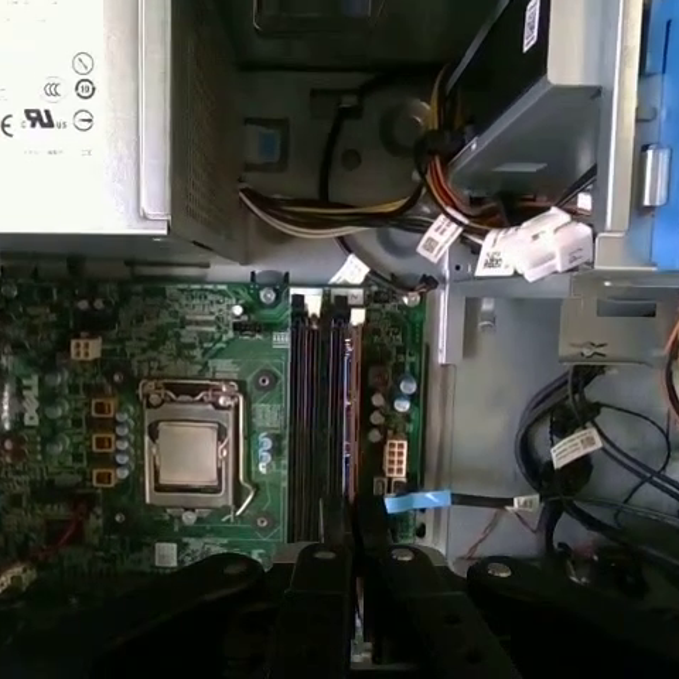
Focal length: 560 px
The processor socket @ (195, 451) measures 51 millimetres across.
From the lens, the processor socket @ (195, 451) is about 285 millimetres away.
